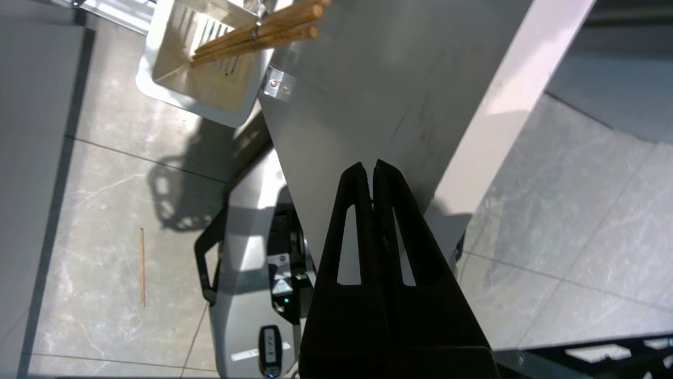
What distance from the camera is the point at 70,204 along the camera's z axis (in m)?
0.802

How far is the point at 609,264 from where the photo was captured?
145.1cm

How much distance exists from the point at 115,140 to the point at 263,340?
1.951 ft

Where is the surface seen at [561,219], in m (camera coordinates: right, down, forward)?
(0.790, 0.104, 1.253)

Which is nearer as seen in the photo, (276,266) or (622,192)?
(276,266)

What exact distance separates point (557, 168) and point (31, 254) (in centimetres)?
139.9

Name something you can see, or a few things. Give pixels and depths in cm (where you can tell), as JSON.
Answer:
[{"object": "floor tiles", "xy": [105, 210], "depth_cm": 82.8}, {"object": "white cutlery tray", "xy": [204, 78]}, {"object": "chopsticks", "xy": [259, 31]}, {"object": "single thin stick", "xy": [142, 266], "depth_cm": 90.9}]

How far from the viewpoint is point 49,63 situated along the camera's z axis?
0.553m

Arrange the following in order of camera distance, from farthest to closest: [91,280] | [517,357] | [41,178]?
1. [91,280]
2. [41,178]
3. [517,357]

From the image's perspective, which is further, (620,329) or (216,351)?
(620,329)

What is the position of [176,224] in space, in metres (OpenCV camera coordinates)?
(-0.401, 0.088, 0.891)

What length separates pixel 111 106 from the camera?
744 millimetres

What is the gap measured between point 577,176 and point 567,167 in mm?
66

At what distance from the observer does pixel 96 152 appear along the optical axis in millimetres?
774

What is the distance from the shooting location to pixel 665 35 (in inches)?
17.59

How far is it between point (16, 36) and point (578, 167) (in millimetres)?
1401

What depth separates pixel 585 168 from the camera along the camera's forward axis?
1.176 metres

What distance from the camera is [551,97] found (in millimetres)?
1020
